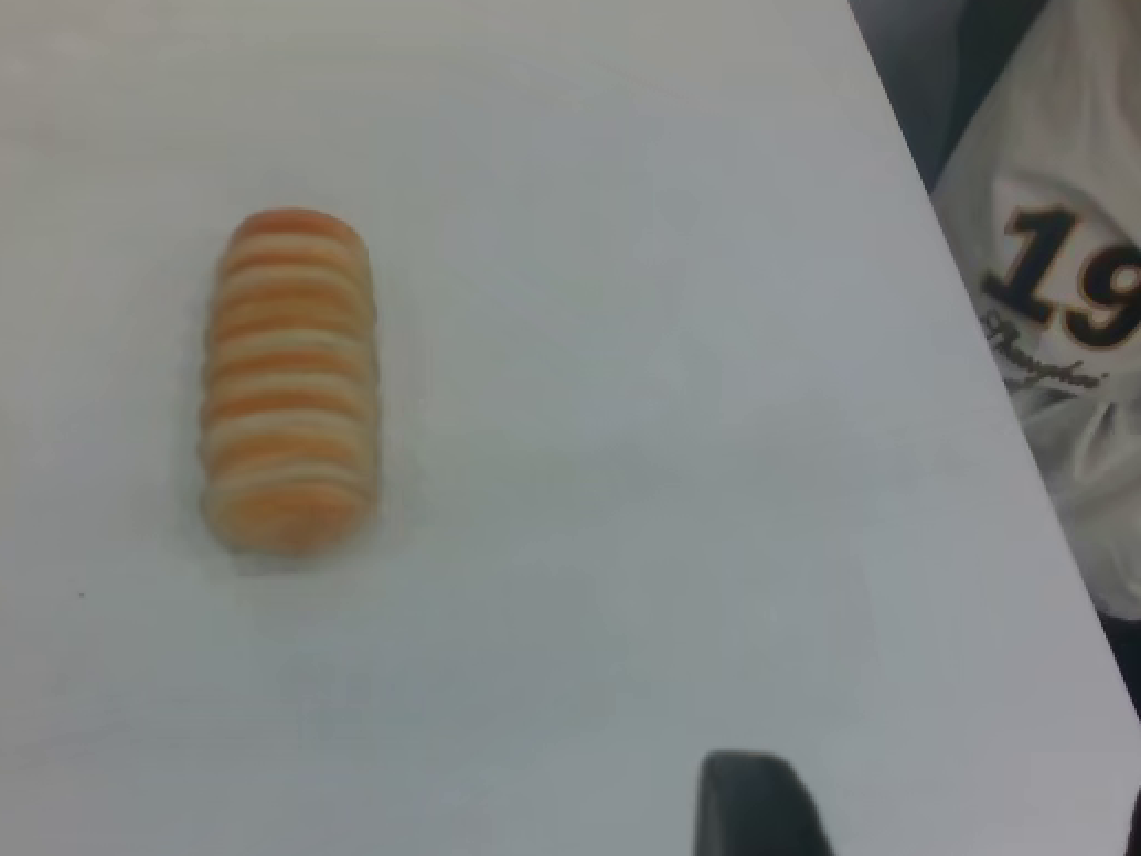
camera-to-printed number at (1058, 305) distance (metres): 0.66
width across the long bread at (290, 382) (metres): 0.06
